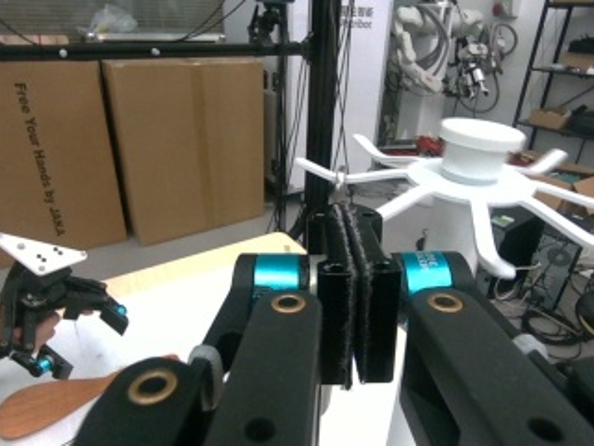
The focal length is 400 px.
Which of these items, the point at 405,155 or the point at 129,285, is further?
the point at 405,155

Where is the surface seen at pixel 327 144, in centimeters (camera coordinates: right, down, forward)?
(12.5, -32.2, 164.6)

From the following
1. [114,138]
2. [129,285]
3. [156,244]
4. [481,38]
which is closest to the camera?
[129,285]

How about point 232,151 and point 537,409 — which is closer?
point 537,409

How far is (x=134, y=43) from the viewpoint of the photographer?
1238mm

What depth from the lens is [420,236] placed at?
2.393 meters

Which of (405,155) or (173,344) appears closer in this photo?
(173,344)

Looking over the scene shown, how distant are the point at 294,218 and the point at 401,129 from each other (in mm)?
1427

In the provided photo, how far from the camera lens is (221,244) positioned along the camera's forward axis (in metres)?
2.256

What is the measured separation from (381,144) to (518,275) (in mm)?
1819

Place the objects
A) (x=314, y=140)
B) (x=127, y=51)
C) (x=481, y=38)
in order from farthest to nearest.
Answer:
(x=481, y=38) → (x=314, y=140) → (x=127, y=51)

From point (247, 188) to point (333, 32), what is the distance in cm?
117.5

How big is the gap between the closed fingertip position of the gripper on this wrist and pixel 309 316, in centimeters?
4.8

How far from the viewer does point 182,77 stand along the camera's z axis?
196.3 centimetres

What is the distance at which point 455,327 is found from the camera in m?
0.063

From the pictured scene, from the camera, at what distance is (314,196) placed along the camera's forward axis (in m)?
1.735

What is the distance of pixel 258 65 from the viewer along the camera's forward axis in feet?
7.090

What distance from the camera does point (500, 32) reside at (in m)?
3.160

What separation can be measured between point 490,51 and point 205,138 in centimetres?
234.7

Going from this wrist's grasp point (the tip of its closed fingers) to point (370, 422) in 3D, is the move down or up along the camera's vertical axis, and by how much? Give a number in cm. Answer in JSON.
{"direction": "down", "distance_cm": 24.6}

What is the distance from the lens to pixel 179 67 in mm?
1935

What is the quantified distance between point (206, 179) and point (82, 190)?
24.53 inches

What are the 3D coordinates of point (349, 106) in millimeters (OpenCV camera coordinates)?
(343, -752, 2610)

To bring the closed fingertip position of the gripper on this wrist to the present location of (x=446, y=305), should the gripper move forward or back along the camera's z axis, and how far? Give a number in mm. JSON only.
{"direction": "back", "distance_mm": 43}

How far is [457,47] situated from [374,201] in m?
1.416

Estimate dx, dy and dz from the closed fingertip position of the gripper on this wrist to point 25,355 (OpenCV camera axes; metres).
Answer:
(-0.292, 0.130, 0.304)

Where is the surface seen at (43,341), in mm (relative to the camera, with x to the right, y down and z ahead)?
(-289, 135, 458)
